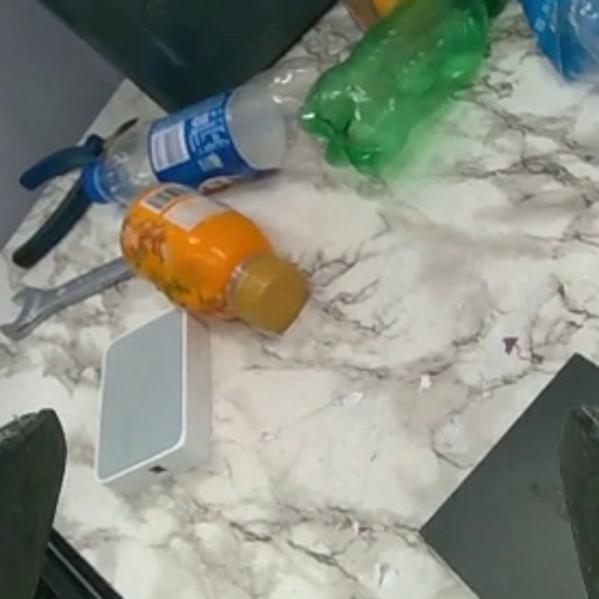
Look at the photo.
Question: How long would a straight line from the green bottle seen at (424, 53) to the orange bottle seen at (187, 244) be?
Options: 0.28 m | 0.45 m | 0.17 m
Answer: 0.17 m

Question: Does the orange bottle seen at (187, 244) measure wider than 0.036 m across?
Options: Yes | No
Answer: Yes

